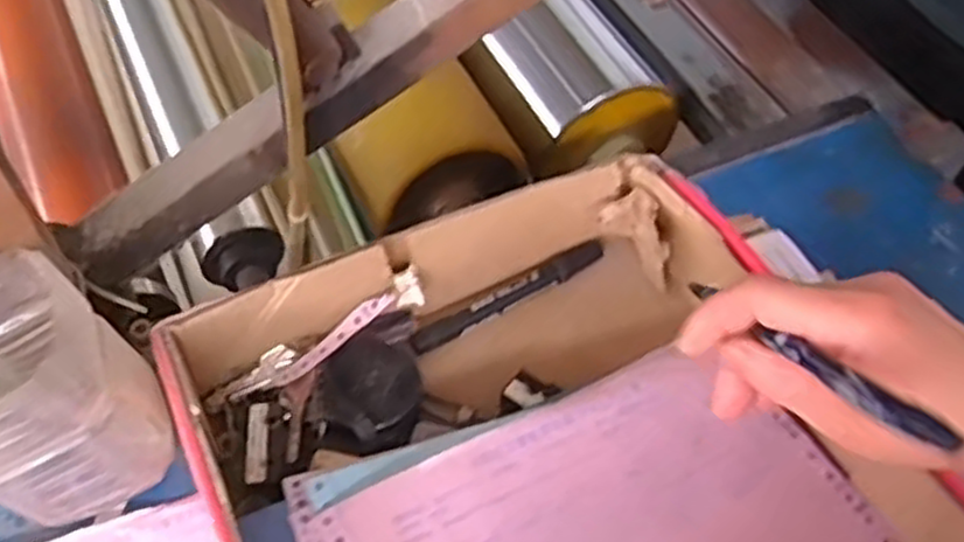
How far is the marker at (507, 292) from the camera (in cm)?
50.2
